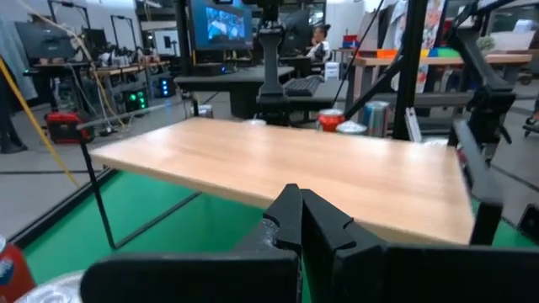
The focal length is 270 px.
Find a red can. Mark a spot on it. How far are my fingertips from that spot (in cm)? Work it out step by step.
Where the fingertips would meet: at (297, 201), depth ≈ 11.0 cm
Red can: at (330, 116), depth ≈ 60.4 cm
Ahead = object depth − fingertip depth = 60.4 − 11.0 = 49.4 cm
Right of the fingertips ≈ 12.0 cm
Down from the fingertips ≈ -10.2 cm
Distance = √(ahead² + right² + down²) = √(49.4² + 12.0² + (-10.2)²) = 51.8 cm
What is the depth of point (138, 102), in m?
4.62
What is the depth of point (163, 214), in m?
0.50
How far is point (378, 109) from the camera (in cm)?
62.1
